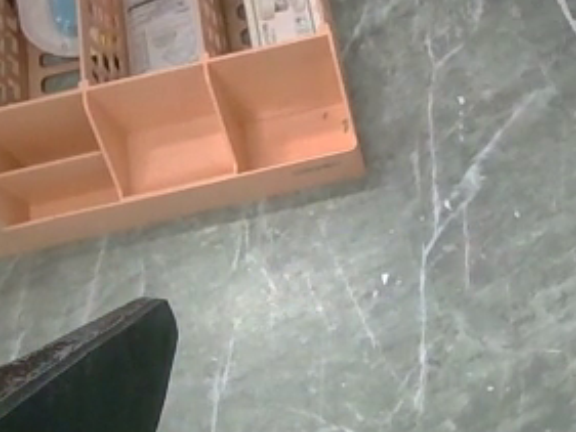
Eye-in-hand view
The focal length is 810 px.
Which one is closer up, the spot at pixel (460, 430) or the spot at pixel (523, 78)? spot at pixel (460, 430)
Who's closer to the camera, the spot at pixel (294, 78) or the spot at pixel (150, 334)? spot at pixel (150, 334)
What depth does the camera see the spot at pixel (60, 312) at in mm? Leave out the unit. 589
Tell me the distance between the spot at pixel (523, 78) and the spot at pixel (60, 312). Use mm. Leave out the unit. 371
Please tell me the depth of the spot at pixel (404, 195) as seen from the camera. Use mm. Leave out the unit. 563
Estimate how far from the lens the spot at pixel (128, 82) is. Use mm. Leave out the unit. 540
